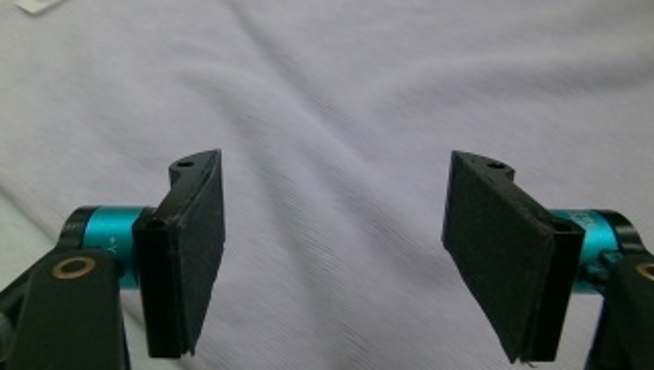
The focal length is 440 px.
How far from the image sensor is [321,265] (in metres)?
0.154

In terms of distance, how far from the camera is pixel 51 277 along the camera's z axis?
6.2 cm

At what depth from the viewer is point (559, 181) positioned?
183mm

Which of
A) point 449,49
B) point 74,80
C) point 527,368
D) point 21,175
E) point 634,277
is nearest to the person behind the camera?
point 634,277

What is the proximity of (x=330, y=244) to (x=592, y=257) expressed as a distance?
0.299 feet

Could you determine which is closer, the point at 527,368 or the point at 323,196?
the point at 527,368

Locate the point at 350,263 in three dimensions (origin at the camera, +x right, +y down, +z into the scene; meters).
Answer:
(0.008, 0.027, 0.156)

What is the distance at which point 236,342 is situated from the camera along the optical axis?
137 millimetres

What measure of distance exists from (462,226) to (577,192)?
4.11 inches

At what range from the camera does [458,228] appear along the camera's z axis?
105 mm

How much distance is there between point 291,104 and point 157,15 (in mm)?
96

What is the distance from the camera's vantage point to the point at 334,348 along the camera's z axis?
0.139 m

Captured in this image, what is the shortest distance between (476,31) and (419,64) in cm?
4.4

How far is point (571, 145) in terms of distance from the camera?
195mm

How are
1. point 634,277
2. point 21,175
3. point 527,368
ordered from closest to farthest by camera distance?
point 634,277
point 527,368
point 21,175

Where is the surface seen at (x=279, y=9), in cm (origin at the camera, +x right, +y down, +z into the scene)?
(-2.6, -9.6, 23.4)

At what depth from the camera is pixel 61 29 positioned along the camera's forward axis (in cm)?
21.1

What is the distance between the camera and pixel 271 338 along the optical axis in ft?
0.456

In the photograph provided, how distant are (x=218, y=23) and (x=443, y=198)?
0.472ft

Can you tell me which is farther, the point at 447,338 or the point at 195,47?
the point at 195,47

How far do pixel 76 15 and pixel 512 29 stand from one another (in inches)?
9.14

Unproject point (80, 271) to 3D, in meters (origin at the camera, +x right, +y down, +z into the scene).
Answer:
(-0.037, 0.013, 0.065)

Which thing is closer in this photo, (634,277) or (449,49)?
(634,277)
